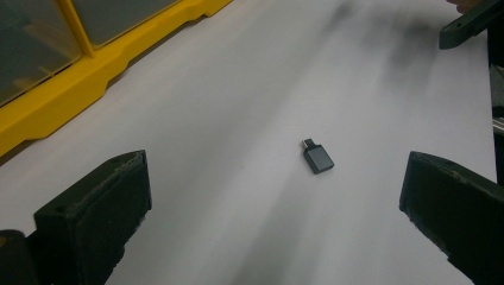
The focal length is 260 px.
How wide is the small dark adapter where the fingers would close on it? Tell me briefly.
Approximately 1.6 centimetres.
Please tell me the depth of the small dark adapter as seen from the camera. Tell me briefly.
The camera is 17.8 centimetres from the small dark adapter.
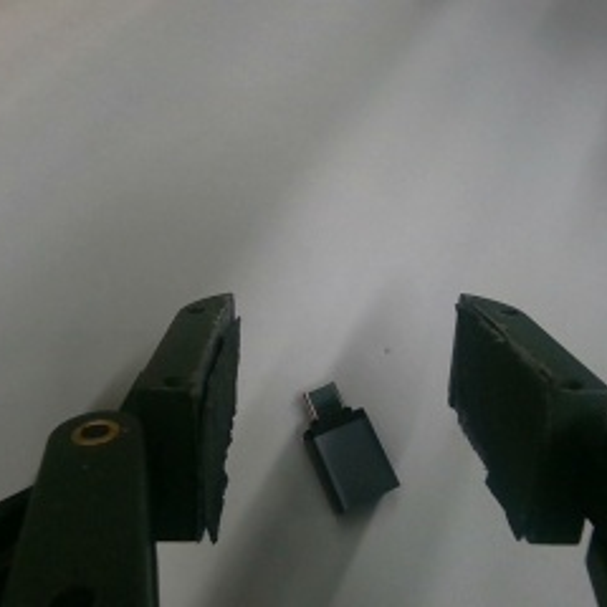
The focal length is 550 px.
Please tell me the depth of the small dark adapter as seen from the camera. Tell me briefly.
The camera is 11.5 centimetres from the small dark adapter.
